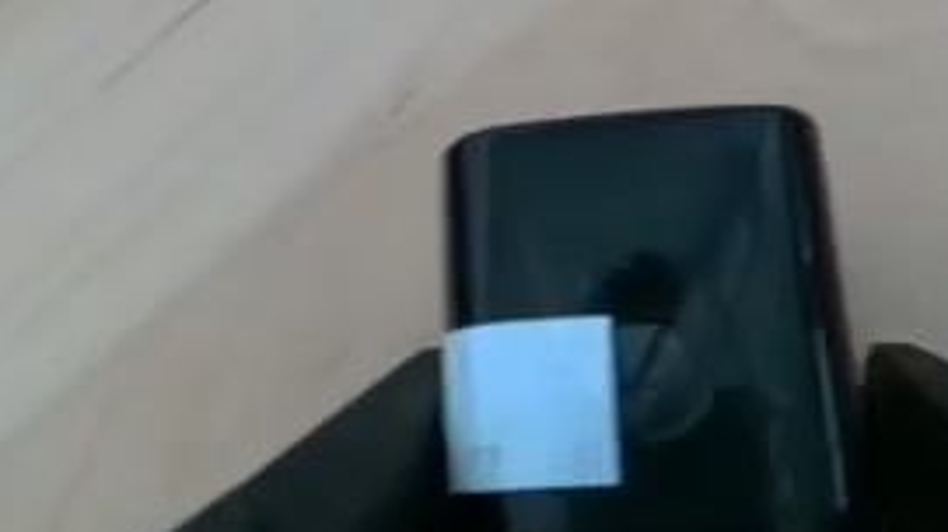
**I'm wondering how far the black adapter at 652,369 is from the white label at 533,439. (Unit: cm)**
1.1

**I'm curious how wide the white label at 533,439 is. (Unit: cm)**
1.3

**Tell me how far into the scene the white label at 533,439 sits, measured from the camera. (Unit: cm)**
8.8

